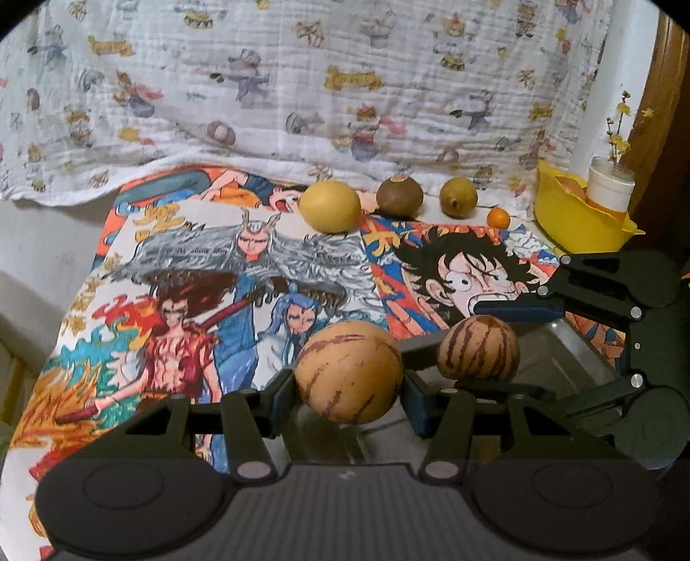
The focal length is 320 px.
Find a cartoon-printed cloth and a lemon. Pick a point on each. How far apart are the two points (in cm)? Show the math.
Cartoon-printed cloth: pixel (360, 90), depth ≈ 32.4 cm
Lemon: pixel (331, 207), depth ≈ 30.2 cm
Gap in the image plane ≈ 16.4 cm
Depth gap = 32.4 - 30.2 = 2.2 cm
Total distance = sqrt(gap in the image plane^2 + depth gap^2) = sqrt(16.4^2 + 2.2^2) = 16.5 cm
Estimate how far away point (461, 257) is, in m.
0.335
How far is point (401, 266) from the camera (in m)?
0.307
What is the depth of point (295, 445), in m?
0.159
